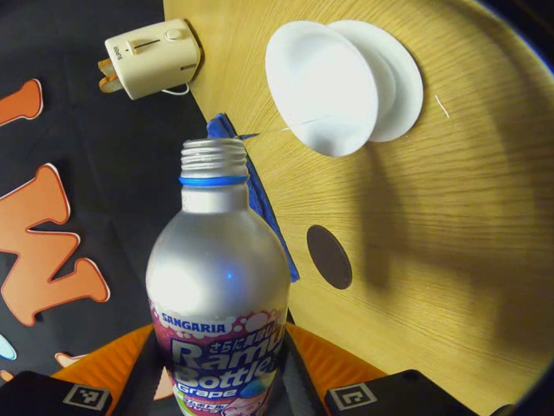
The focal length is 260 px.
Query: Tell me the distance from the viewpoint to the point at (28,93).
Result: ~34 cm
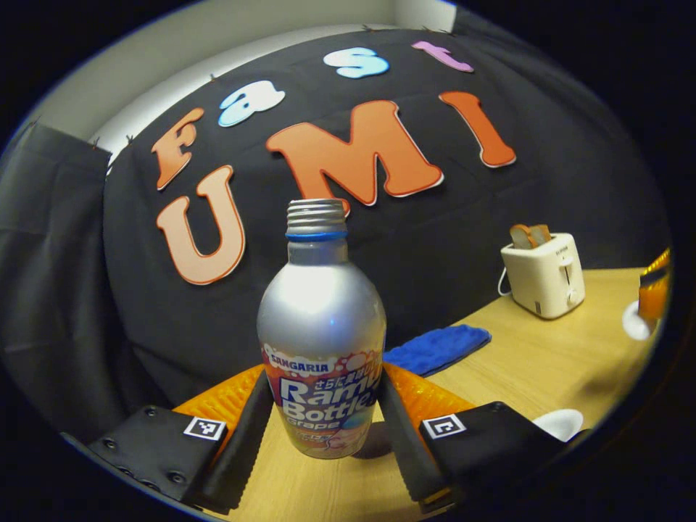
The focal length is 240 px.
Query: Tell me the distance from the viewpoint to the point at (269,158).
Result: ~48 cm
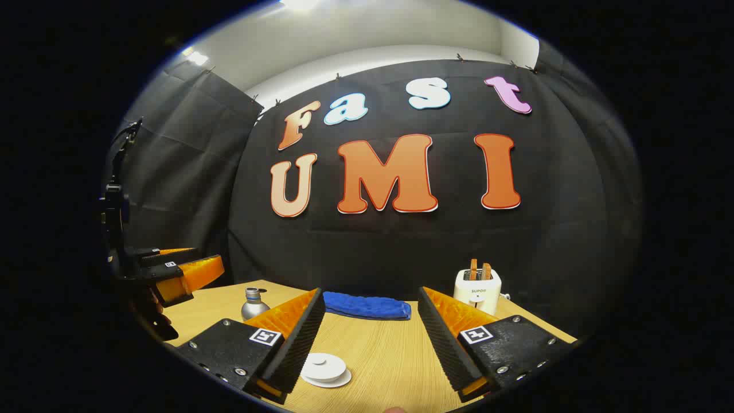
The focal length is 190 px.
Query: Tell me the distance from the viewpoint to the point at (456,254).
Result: ~53 cm
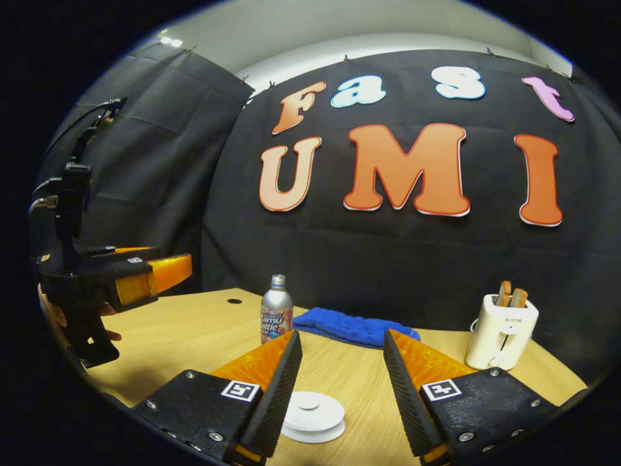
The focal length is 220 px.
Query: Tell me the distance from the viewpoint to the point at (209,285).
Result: ~97 cm
